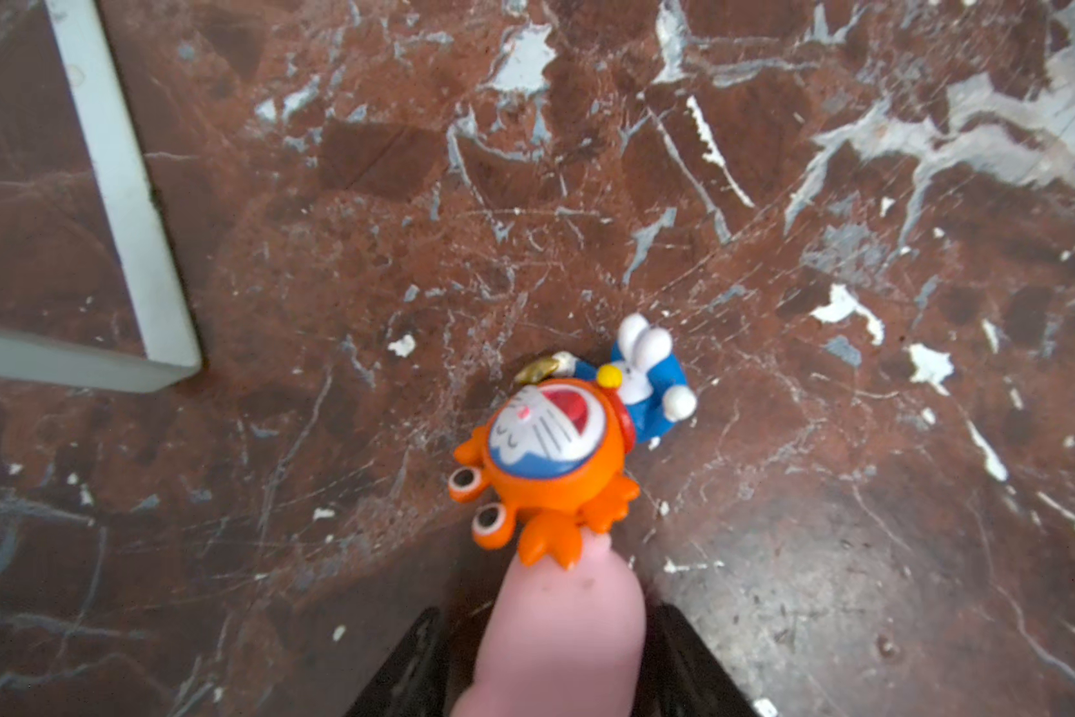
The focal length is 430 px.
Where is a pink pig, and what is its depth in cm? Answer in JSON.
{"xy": [541, 716], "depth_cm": 7.7}
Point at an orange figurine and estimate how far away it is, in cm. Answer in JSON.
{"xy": [554, 444], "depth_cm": 7.7}
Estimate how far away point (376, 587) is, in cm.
10.2
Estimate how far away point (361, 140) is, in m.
0.116
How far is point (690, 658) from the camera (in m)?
0.075
